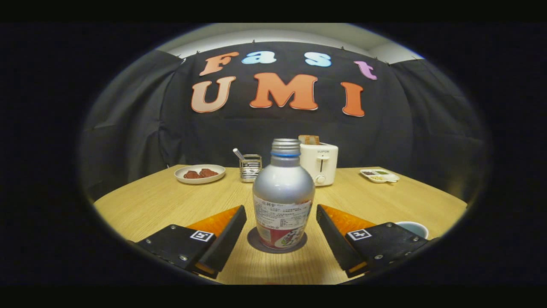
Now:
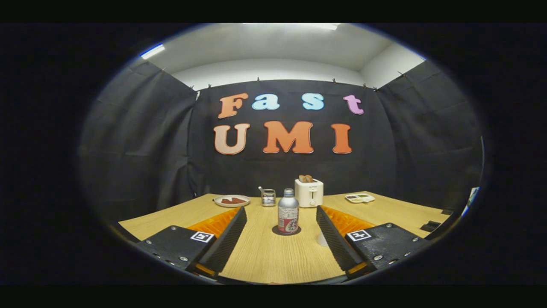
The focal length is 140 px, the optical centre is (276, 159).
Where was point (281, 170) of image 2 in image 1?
[274, 129]
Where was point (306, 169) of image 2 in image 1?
[308, 130]
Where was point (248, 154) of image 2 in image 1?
[230, 110]
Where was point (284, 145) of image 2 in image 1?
[279, 98]
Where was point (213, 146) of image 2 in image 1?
[189, 105]
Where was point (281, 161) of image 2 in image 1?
[275, 119]
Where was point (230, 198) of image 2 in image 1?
[198, 170]
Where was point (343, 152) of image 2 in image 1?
[355, 114]
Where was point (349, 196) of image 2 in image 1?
[365, 172]
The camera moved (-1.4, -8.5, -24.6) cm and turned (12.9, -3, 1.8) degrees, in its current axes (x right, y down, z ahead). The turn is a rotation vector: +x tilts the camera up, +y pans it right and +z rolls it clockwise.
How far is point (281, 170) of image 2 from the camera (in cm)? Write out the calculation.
In image 1: (274, 129)
Lens distortion: small
With the camera's turn undone = (274, 129) rotated by (-12.9, 3, -1.8) degrees = (281, 161)
Disparity in y = 161 - 170 = -9 px, too small to triangulate
Estimated depth ≈ 99.6 cm
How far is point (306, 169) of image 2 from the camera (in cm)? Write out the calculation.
In image 1: (308, 130)
Lens distortion: small
With the camera's turn undone = (308, 130) rotated by (-12.9, 3, -1.8) degrees = (315, 161)
Disparity in x = 315 - 306 = 9 px, too small to triangulate
Estimated depth ≈ 97.5 cm
